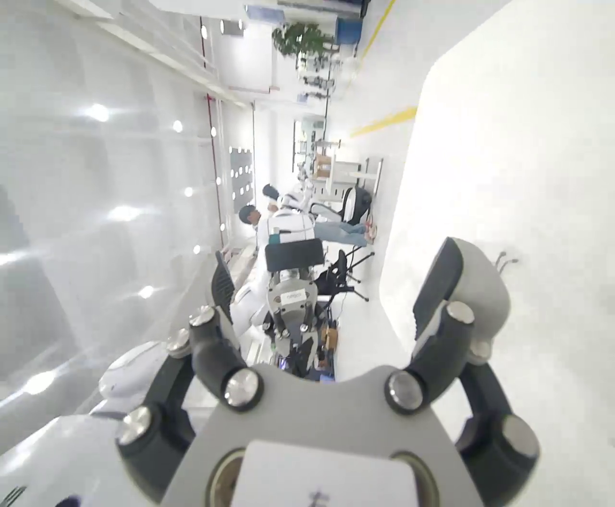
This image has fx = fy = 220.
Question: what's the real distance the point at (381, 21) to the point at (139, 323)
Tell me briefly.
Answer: They're about 698 cm apart.

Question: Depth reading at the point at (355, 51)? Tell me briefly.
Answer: The camera is 475 cm from the point at (355, 51).

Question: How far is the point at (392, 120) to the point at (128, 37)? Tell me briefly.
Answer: Somewhere around 508 cm.

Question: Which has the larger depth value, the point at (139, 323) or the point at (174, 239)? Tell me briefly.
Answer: The point at (174, 239) lies farther out.

